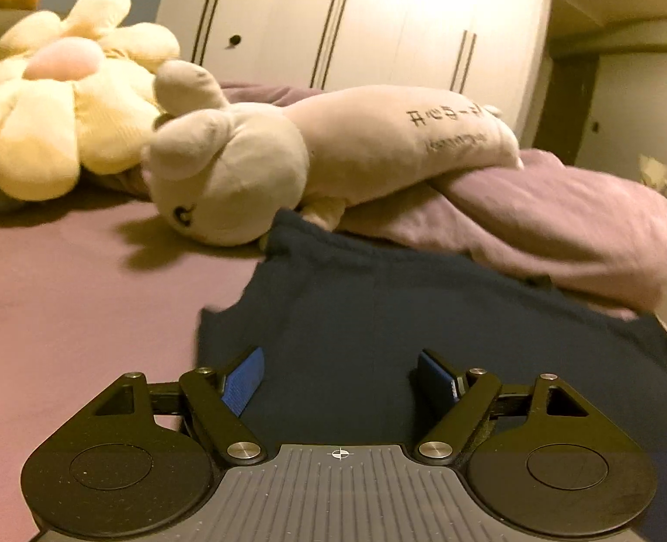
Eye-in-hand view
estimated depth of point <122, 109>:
0.358 m.
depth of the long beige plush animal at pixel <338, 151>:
0.352 m.
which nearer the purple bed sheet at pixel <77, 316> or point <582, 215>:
The purple bed sheet at pixel <77, 316>.
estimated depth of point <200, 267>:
0.305 m.
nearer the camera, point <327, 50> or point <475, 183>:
Point <475, 183>.
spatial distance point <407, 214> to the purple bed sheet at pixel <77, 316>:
0.401 m.
